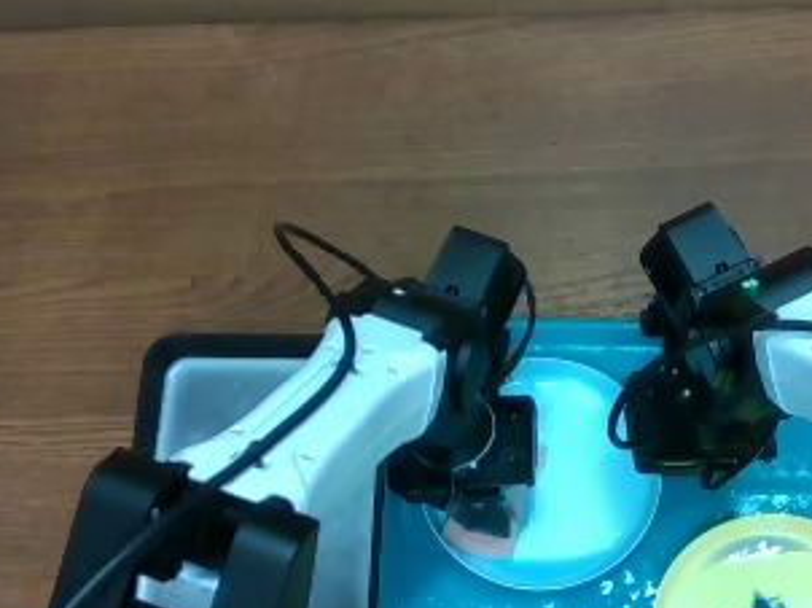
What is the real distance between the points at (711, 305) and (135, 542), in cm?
34.8
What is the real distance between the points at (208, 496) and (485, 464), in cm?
32.6
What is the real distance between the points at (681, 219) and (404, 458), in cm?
24.7
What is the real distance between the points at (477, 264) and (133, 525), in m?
0.32
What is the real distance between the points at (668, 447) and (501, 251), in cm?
18.0
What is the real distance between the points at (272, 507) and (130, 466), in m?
0.06
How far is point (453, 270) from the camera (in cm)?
74.1
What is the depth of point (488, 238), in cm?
74.8
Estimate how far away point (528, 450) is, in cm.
81.9
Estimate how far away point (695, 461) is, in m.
0.82
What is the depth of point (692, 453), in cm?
82.5
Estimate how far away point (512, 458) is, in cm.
81.9
